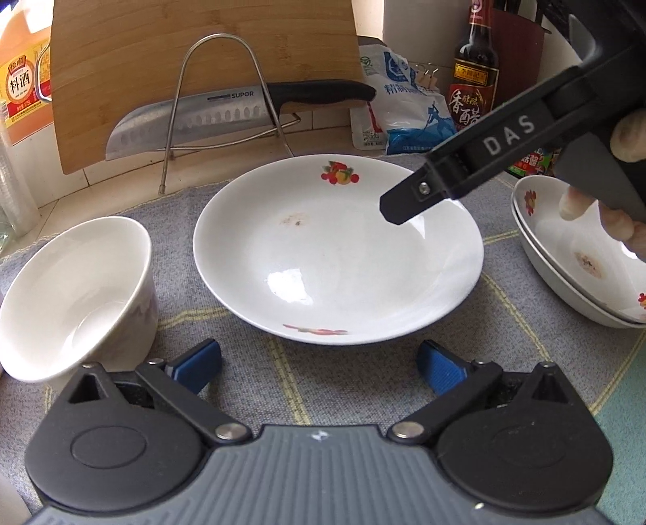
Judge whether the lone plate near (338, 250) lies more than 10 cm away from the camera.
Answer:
Yes
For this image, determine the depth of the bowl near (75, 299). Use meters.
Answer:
Somewhere near 0.147 m.
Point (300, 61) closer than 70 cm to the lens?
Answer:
Yes
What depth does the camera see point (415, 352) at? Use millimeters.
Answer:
About 150 mm.
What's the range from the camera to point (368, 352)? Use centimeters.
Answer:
15.1 cm, roughly.
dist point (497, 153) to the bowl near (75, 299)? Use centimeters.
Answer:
About 23.7 cm apart.
